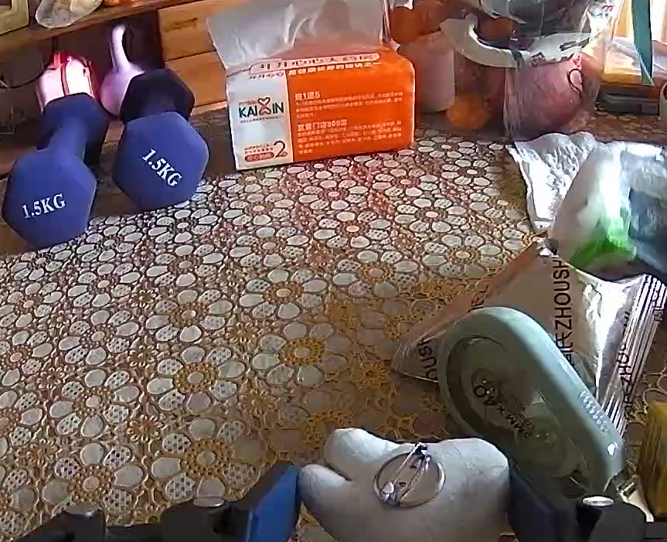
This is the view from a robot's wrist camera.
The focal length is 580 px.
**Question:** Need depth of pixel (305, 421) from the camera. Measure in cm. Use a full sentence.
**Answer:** The depth of pixel (305, 421) is 22.2 cm.

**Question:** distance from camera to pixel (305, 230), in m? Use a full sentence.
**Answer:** The depth of pixel (305, 230) is 0.339 m.

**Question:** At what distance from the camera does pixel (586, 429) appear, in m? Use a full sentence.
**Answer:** Looking through the camera, pixel (586, 429) is about 0.161 m away.

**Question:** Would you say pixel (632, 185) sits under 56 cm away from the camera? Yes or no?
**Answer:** yes

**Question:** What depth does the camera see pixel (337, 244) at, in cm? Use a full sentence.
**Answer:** Pixel (337, 244) has a depth from the camera of 32.2 cm.

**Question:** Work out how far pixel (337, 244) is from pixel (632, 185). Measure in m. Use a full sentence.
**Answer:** The estimated distance from pixel (632, 185) to pixel (337, 244) is 0.160 m.

